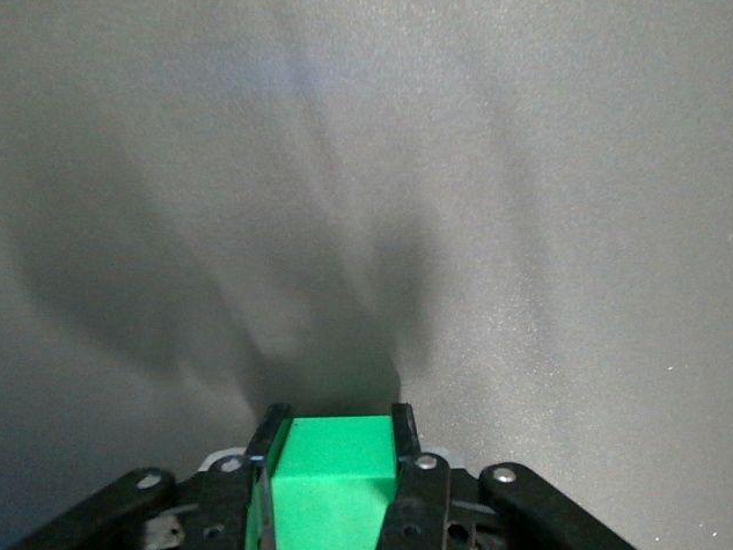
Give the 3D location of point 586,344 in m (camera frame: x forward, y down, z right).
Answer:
(0.158, 0.025, 0.078)

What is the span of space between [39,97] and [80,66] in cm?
1.7

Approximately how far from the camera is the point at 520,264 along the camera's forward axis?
15.1cm

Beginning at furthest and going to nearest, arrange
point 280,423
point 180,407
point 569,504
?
point 180,407 → point 280,423 → point 569,504

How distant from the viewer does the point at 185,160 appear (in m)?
0.143

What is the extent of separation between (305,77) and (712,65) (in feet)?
0.403

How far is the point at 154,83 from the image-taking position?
0.450 feet

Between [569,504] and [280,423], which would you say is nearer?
[569,504]

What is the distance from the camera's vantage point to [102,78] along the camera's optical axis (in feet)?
0.449

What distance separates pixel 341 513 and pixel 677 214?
0.142 metres

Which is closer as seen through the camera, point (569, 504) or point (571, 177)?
point (569, 504)

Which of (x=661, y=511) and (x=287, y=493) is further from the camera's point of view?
(x=661, y=511)

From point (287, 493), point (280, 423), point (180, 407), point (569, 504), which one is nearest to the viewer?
point (569, 504)

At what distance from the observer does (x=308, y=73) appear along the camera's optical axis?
0.136m

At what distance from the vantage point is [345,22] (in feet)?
0.434

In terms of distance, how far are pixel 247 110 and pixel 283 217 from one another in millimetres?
34

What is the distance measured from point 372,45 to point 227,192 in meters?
0.064

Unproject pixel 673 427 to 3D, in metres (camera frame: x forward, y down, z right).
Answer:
(0.167, 0.058, 0.116)

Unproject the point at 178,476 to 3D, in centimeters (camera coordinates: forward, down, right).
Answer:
(17.4, 7.9, -7.3)

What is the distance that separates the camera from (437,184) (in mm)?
144

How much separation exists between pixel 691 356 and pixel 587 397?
0.129 feet

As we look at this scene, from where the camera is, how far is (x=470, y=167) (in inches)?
5.63

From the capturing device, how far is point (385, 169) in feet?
0.470
